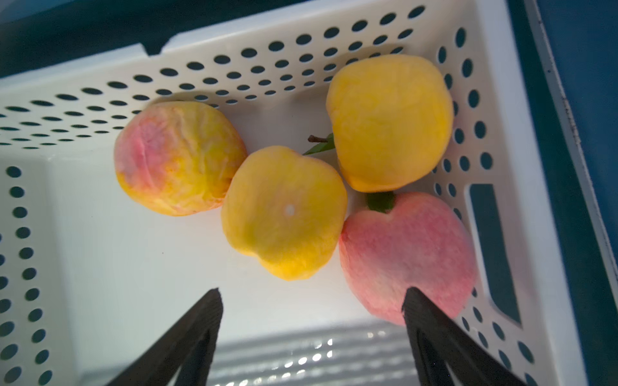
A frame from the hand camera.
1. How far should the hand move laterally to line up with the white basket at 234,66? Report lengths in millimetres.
Left 44 millimetres.
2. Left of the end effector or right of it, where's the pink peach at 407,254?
Right.
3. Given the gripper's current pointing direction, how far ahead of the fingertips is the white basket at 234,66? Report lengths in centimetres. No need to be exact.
8 centimetres.
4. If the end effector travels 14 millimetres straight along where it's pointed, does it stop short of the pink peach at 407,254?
Yes.
